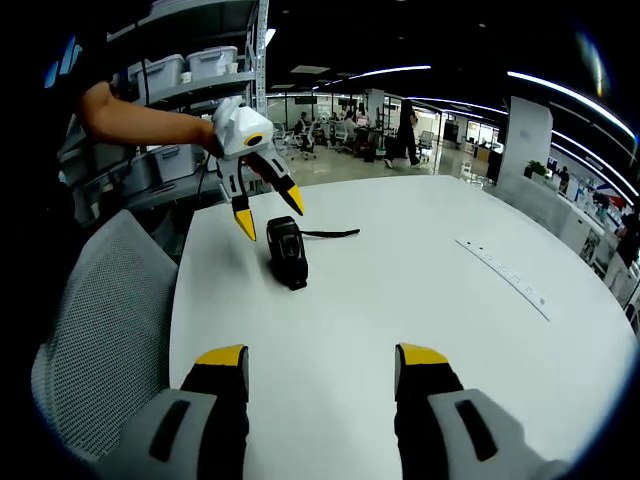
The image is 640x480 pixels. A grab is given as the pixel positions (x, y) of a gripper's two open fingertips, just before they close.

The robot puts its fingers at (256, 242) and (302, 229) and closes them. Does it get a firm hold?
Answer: No

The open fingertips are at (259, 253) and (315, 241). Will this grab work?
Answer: Yes

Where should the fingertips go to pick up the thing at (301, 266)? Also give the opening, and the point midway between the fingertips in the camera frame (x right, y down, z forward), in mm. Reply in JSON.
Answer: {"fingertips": [[267, 252], [307, 239]], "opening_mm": 64, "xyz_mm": [-53, -2, 305]}

